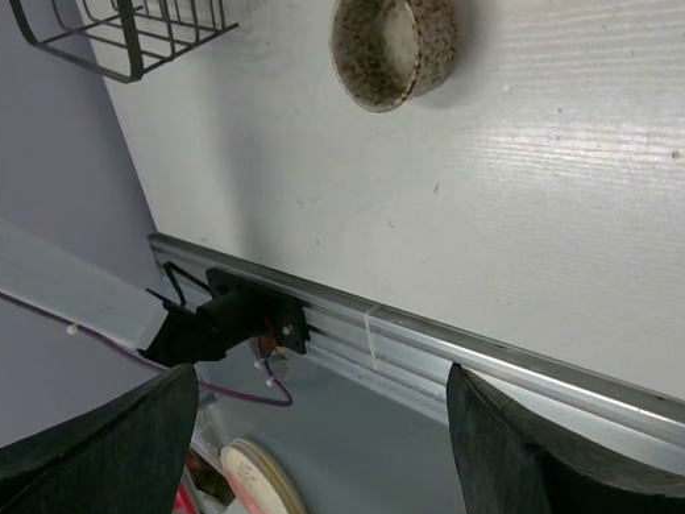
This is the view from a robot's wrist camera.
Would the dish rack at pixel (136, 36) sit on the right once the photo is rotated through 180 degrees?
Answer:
yes
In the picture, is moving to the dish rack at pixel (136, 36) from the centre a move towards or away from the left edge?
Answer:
towards
